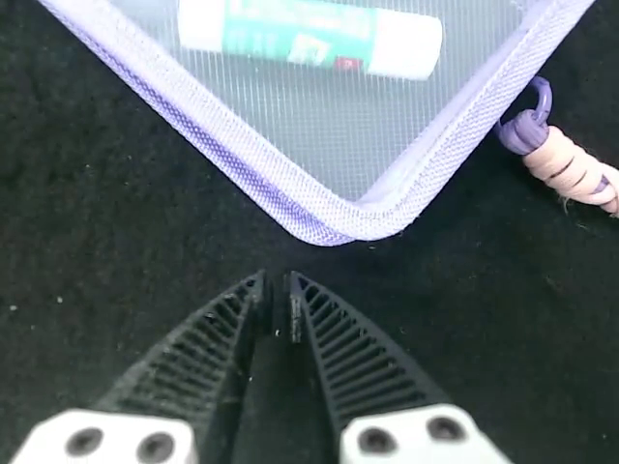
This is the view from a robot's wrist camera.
What is the depth value of the coiled strap seen at (571, 174)? No need to be exact.
=> 18 centimetres or so.
What is the depth value of the glue stick seen at (309, 40)? No need to be exact.
=> 17 centimetres or so.
What is the depth value of the black table seen at (88, 193)? No need to be exact.
=> 16 centimetres or so.
What is the depth value of the surface at (95, 54)? No need to be exact.
=> 17 centimetres or so.
What is the depth value of the surface at (460, 191)? No need to be exact.
=> 18 centimetres or so.
What is the depth value of the surface at (378, 315)? No need to be exact.
=> 17 centimetres or so.
Compute the depth of the surface at (85, 131) in camera coordinates. No need to be exact.
=> Around 16 centimetres.
